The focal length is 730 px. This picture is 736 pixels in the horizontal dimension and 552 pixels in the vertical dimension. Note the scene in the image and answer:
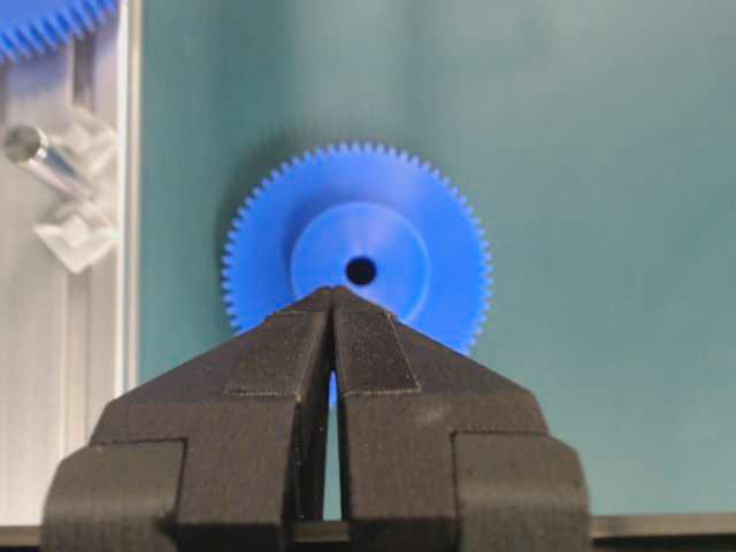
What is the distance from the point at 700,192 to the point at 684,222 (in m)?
0.01

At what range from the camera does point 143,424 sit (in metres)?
0.09

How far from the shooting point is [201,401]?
0.316 ft

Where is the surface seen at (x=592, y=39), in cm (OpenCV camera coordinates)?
(10.3, -10.0, 31.6)

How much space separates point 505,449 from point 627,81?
0.27m

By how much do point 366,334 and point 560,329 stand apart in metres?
0.19

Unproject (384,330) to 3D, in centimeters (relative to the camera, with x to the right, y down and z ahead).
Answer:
(0.5, 1.0, 12.7)

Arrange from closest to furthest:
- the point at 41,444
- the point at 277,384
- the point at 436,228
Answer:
1. the point at 277,384
2. the point at 41,444
3. the point at 436,228

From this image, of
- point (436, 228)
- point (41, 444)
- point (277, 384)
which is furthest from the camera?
point (436, 228)

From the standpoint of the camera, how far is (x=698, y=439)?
0.30 m

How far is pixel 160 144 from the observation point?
296 mm

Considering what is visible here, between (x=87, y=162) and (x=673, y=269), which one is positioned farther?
(x=673, y=269)

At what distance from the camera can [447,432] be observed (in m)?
0.09

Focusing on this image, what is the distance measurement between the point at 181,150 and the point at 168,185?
16mm

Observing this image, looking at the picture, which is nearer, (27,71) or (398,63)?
(27,71)

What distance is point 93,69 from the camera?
0.27 metres

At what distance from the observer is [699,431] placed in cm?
29.7

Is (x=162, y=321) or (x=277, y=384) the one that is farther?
(x=162, y=321)

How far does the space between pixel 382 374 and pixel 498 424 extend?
0.84 inches

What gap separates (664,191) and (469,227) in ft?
0.30

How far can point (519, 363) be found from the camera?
0.969ft

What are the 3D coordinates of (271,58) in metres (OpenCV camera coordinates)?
(-0.035, -0.089, 0.304)

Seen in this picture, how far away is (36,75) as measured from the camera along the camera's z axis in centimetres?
26.7
